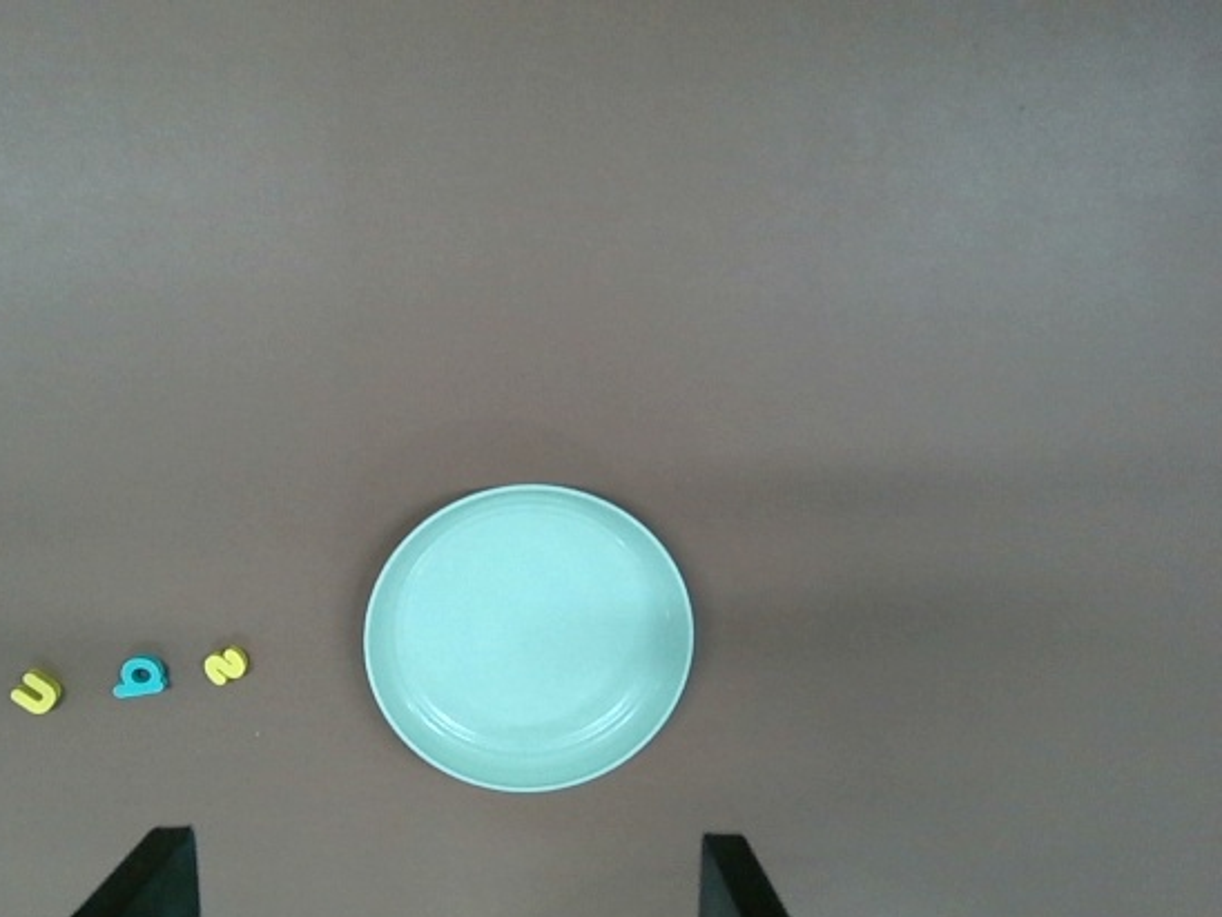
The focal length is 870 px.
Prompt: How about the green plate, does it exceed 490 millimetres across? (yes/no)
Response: No.

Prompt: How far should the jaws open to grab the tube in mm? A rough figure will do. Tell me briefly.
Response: I don't see the tube anywhere in the frame.

